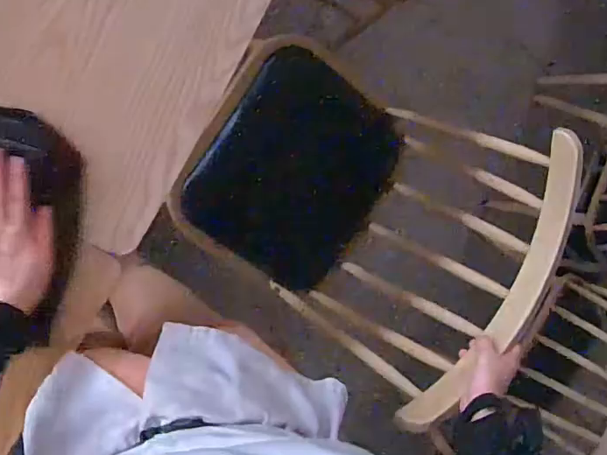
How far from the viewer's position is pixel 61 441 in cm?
44.6

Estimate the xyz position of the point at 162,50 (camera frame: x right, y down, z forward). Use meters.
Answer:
(-0.142, -0.183, 0.520)

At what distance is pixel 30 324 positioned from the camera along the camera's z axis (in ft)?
1.677

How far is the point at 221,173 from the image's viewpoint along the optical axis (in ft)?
3.018

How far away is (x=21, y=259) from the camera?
19.20 inches

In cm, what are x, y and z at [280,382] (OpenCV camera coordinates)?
(-1.5, 16.1, 55.2)

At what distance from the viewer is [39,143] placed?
1.601 feet

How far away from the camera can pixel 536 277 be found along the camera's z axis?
28.90 inches

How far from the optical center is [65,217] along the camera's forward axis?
1.691ft

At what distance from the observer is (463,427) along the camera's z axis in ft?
2.054

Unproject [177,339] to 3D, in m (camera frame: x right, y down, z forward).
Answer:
(-0.131, 0.124, 0.577)

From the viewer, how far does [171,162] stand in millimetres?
553

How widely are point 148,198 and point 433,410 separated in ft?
1.493
